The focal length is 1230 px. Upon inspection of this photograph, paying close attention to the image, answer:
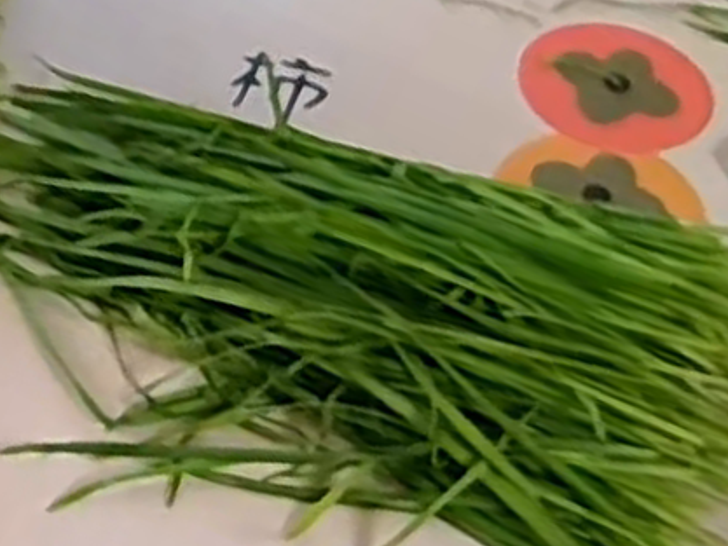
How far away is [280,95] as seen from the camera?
61.5cm

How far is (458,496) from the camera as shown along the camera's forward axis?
46.6 cm

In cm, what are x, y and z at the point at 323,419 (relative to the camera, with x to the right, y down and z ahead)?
(-1.7, 5.7, 48.2)

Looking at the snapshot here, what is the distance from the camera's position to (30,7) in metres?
0.628

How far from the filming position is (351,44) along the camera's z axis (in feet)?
2.126

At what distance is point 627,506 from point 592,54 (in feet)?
0.919

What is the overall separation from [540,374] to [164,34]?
0.276 meters

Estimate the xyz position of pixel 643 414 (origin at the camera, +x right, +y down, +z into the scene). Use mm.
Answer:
(103, 54, 494)

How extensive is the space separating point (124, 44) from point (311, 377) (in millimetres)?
234

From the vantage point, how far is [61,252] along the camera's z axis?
51.3 cm

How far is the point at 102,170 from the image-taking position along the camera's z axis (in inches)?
21.31

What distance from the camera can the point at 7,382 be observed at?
18.75 inches

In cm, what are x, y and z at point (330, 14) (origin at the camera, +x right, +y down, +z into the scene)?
(-1.9, -13.8, 66.2)

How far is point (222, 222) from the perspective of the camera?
509 millimetres

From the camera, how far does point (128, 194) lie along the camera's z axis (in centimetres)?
52.2

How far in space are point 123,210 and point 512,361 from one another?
172mm

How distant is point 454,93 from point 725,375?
208mm
